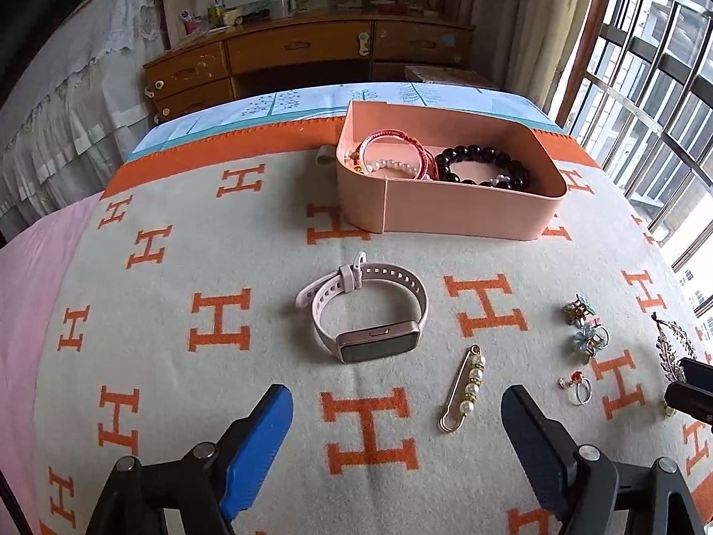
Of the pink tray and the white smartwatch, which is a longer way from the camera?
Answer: the pink tray
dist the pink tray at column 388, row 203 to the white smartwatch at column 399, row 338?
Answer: 0.093 m
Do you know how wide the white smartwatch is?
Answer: 0.067 m
